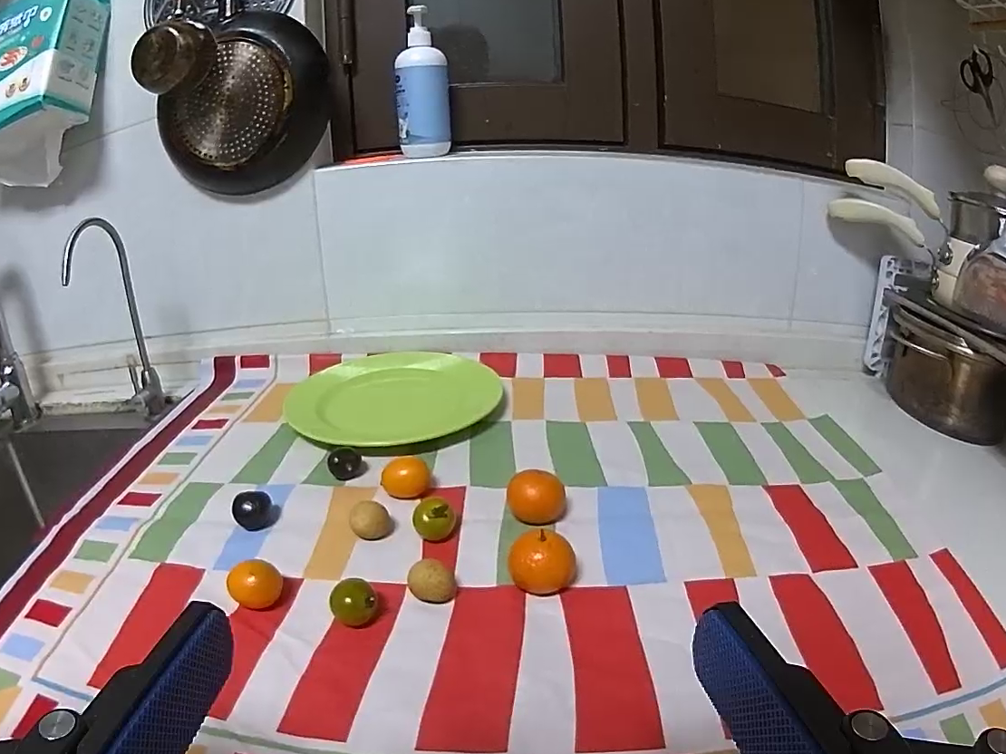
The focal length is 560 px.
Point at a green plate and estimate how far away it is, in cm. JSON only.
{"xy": [393, 409], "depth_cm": 55.3}
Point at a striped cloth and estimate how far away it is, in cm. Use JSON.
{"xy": [639, 632], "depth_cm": 29.1}
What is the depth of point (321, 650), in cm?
29.1
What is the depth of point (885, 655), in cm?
24.3
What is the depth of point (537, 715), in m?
0.248
